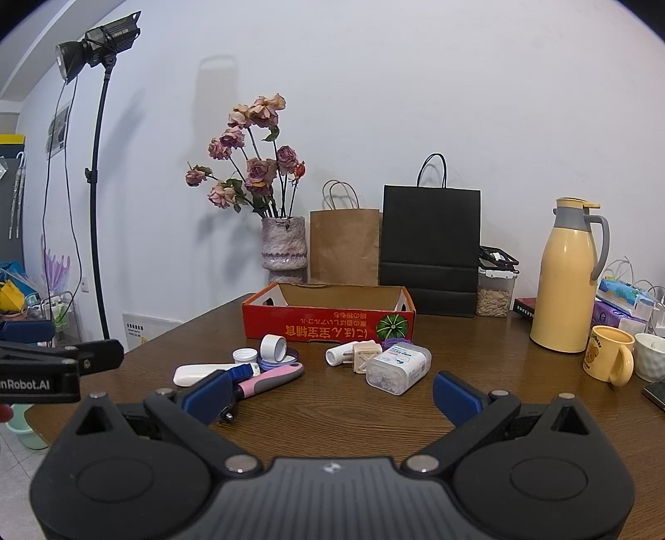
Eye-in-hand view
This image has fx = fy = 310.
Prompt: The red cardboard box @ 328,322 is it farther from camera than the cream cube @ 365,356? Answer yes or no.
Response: yes

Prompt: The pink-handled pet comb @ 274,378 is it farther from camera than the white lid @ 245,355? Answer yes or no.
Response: no

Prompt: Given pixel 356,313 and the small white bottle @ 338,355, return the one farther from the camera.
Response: pixel 356,313

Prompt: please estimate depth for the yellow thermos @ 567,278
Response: 48.3 centimetres

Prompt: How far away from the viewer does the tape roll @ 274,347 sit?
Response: 47.6 centimetres

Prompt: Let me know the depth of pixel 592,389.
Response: 36.5 centimetres

